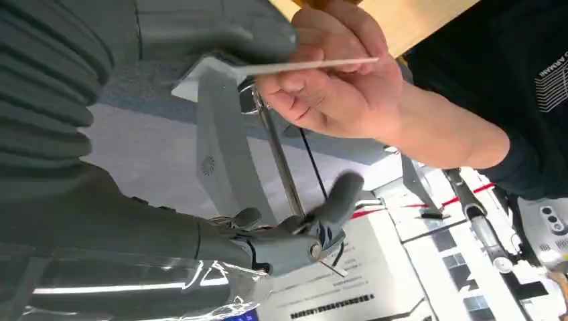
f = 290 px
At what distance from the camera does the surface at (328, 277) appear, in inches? 204 in
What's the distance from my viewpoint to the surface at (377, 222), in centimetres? 508 cm
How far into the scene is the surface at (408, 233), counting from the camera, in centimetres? 530 cm
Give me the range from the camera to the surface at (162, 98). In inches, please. 62 in
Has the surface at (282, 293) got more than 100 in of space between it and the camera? yes
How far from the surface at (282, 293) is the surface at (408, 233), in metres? 2.70 m
